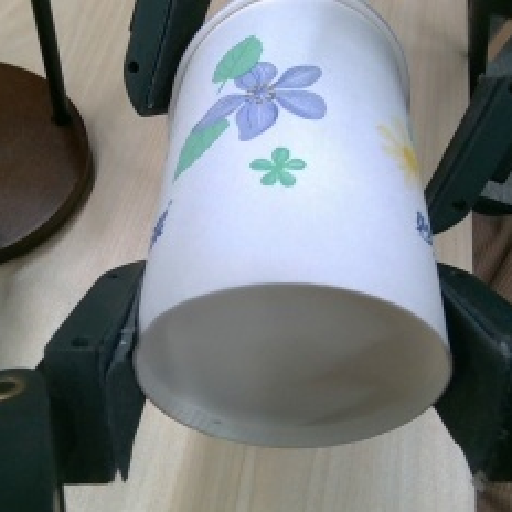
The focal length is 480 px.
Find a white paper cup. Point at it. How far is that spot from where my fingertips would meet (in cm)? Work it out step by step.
Where the fingertips would meet: pixel (277, 296), depth ≈ 11.4 cm
White paper cup: pixel (292, 358), depth ≈ 7.0 cm
Ahead = object depth - fingertip depth = 7.0 - 11.4 = -4.4 cm
Right of the fingertips ≈ -0.1 cm
Down from the fingertips ≈ 0.6 cm
Distance = sqrt(ahead^2 + right^2 + down^2) = sqrt((-4.4)^2 + (-0.1)^2 + 0.6^2) = 4.4 cm
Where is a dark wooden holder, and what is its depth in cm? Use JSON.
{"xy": [20, 160], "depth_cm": 20.0}
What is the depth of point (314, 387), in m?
0.076
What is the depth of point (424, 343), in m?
0.065
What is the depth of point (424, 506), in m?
0.169
